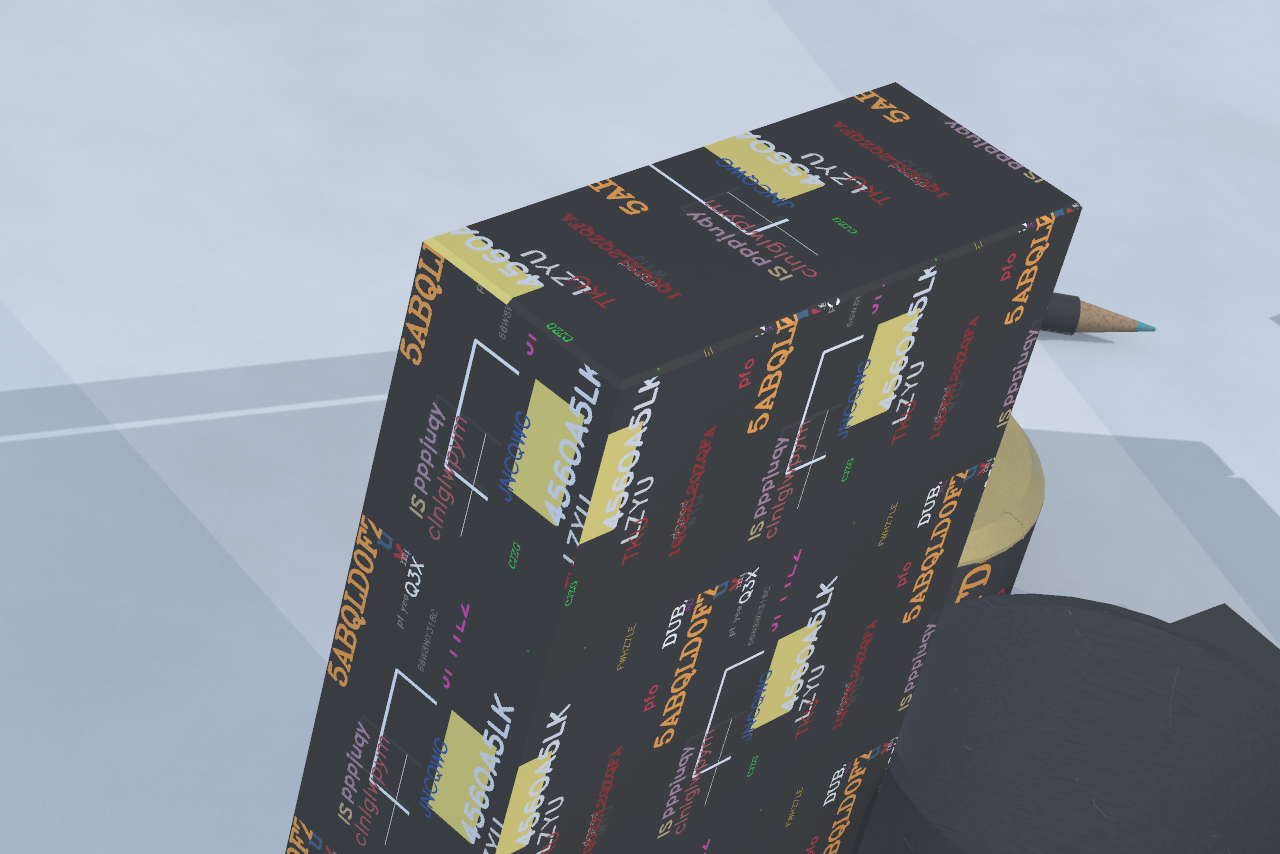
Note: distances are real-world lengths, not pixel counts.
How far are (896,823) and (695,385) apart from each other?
0.134 m

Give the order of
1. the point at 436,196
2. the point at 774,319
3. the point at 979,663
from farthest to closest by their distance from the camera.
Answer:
the point at 436,196 → the point at 979,663 → the point at 774,319

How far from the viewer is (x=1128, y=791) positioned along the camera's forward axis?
61.2 centimetres

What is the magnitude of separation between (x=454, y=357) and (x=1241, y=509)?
38.4 centimetres

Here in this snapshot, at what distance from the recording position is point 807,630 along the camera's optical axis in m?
0.504

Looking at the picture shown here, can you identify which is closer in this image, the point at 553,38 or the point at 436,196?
the point at 436,196

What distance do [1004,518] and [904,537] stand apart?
202mm

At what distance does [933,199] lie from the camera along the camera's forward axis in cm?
48.4

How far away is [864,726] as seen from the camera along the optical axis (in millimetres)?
537

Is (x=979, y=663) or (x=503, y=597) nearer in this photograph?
(x=503, y=597)

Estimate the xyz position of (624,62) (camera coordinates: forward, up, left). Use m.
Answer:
(0.903, 0.094, 0.004)

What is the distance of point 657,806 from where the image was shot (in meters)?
0.500

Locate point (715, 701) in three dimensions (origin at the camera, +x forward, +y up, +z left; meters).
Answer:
(0.495, -0.039, -0.011)

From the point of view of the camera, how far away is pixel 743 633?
0.490 meters

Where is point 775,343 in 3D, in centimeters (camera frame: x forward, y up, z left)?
(45.1, 1.1, -1.8)

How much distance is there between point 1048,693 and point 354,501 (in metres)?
0.178

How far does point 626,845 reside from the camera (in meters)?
0.500

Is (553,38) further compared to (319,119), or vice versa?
(553,38)

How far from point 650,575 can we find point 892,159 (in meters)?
0.073

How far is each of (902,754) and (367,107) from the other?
314 millimetres

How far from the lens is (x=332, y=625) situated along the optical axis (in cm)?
68.8

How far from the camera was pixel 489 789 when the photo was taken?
46.9cm

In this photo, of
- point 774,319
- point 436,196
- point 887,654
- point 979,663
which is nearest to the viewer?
point 774,319
